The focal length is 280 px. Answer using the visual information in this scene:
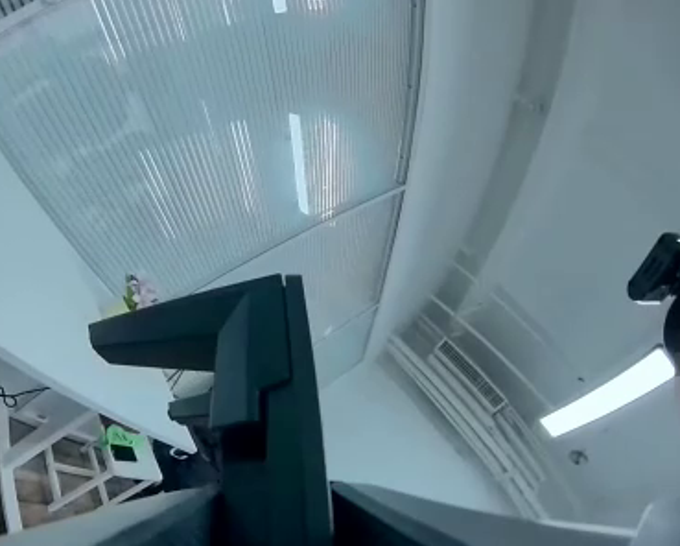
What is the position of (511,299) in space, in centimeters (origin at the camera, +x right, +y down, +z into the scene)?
(164.3, 18.5, 260.1)

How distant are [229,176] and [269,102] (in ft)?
0.952

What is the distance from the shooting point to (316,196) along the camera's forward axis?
1.295 m

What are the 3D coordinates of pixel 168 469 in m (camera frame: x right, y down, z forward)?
(-0.871, 1.005, 1.017)

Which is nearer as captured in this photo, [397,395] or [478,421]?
[478,421]

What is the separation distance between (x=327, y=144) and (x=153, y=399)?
115.7cm

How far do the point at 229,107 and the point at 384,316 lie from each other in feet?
7.424

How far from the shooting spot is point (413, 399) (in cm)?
312.7

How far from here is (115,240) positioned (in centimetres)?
75.4

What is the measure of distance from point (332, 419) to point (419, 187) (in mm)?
2408

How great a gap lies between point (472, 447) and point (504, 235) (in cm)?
231.9

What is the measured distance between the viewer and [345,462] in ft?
8.214

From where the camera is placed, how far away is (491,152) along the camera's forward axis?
7.097 ft

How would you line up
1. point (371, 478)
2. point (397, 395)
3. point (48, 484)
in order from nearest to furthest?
point (48, 484) < point (371, 478) < point (397, 395)

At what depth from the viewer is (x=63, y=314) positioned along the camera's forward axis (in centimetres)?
38.2

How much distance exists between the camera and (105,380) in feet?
1.322

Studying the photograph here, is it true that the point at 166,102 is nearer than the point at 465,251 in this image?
Yes

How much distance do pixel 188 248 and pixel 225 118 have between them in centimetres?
48.0

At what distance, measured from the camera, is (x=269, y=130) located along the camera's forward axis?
972mm

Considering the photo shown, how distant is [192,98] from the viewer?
73.1cm

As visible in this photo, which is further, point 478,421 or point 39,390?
point 478,421

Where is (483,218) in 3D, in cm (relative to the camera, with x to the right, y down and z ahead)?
(134.0, -54.0, 265.3)

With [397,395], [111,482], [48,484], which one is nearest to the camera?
[48,484]
